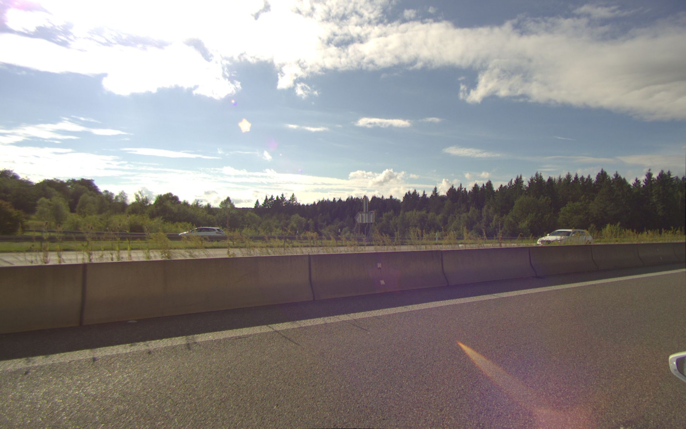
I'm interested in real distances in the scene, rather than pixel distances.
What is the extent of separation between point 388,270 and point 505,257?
13.3 feet

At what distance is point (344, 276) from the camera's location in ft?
23.4

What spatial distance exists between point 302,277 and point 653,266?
13.1 m

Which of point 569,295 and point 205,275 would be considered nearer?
point 205,275

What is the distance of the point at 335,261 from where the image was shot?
23.2ft

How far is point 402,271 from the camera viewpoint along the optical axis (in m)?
7.86

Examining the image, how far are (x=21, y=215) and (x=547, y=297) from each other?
39220 millimetres

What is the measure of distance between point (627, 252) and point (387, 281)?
11616 mm

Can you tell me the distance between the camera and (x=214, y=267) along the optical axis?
588cm

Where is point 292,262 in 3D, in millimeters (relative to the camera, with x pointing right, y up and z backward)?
(-993, -816, -6610)

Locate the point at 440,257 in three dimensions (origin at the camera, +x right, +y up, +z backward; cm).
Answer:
(229, -93, -853)

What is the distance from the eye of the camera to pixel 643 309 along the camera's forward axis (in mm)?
6173

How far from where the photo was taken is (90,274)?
16.5ft

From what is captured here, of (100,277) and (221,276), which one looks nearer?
(100,277)

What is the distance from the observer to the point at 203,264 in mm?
5822

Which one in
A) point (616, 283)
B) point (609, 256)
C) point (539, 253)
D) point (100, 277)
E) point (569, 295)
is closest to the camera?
point (100, 277)

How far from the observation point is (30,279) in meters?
4.70

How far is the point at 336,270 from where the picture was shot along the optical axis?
7.13m

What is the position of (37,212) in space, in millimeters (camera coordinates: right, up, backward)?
(-65962, 898, -75370)

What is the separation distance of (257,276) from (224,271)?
22.9 inches

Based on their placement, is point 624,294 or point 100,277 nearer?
point 100,277

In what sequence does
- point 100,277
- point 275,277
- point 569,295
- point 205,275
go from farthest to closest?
point 569,295 → point 275,277 → point 205,275 → point 100,277

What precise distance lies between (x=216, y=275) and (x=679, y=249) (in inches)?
798
